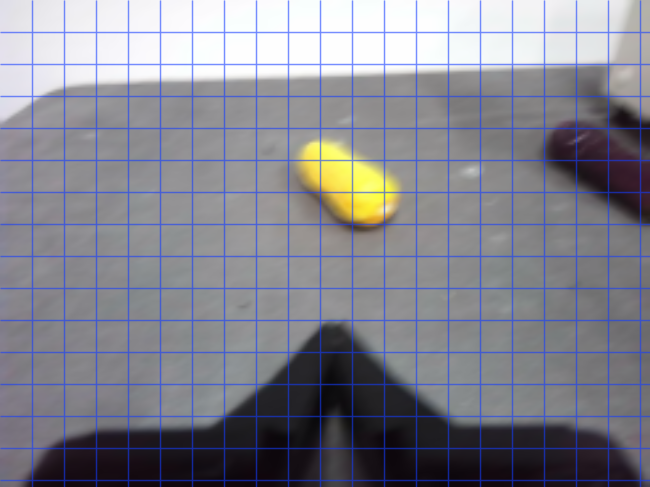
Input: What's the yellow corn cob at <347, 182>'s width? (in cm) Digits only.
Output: 4.6
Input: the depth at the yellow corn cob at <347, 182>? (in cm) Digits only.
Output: 36.1
